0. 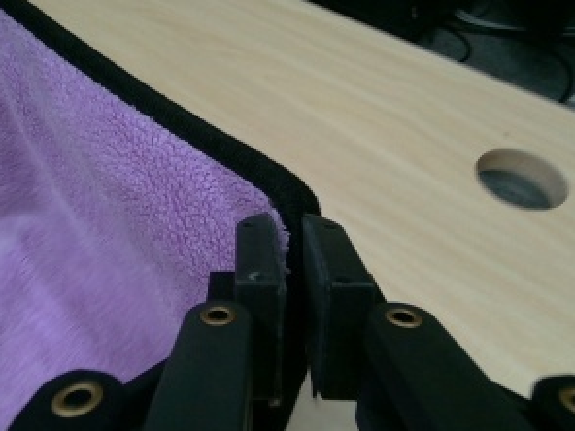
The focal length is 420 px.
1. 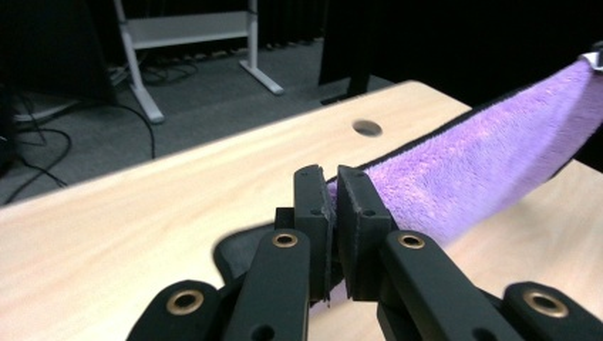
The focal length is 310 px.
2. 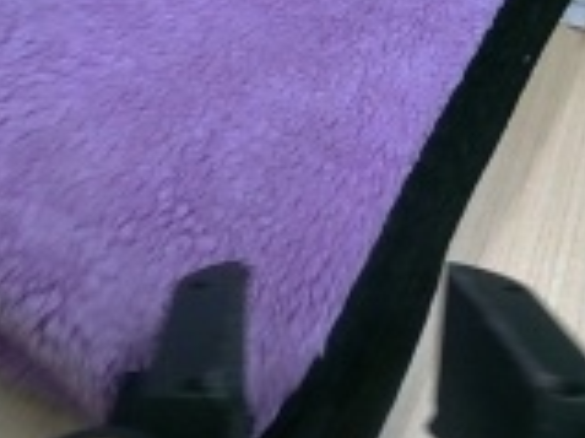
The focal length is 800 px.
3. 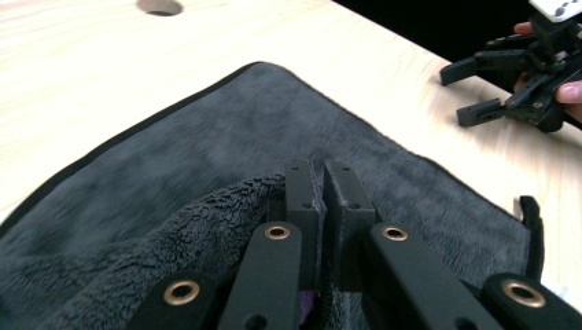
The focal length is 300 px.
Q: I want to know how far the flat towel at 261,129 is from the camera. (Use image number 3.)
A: 246 mm.
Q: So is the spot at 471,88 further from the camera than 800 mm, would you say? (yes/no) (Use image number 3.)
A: No.
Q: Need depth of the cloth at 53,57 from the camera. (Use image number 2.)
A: 137 mm.
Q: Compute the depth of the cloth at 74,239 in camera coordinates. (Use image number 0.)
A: 200 mm.
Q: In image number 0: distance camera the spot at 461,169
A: 266 mm.
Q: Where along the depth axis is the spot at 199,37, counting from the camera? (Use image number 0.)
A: 354 mm.
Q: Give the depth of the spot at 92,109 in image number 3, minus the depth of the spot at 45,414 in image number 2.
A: 104 mm.
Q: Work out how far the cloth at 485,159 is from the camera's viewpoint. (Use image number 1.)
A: 149 mm.
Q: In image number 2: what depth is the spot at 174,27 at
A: 150 mm.
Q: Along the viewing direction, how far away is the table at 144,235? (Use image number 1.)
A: 323 mm.
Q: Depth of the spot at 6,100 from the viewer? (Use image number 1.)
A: 1427 mm.
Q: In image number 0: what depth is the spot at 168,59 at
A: 333 mm.
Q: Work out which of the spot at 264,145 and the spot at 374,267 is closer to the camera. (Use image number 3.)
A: The spot at 374,267.
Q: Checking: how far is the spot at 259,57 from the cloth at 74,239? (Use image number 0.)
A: 212 mm.
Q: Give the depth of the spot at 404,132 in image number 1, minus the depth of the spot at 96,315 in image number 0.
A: 337 mm.
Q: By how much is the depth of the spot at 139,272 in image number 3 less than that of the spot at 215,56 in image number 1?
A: 2347 mm.
